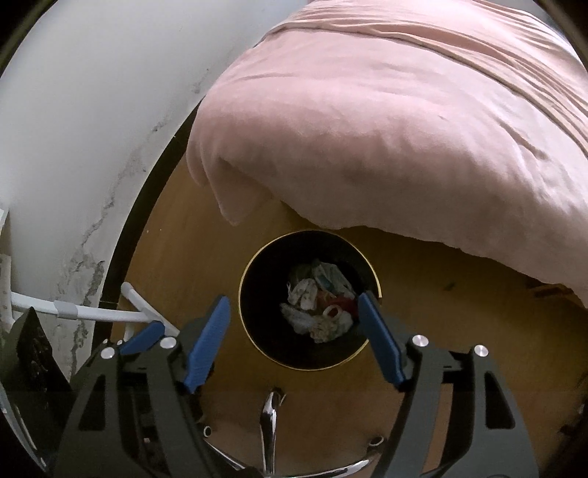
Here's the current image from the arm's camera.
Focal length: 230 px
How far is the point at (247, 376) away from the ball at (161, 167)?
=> This image doesn't seem to have a ball in it.
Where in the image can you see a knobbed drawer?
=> There isn't a knobbed drawer in this view.
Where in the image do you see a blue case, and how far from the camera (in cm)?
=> I can't find the blue case in this picture.
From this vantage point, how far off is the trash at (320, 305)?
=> 51 centimetres.
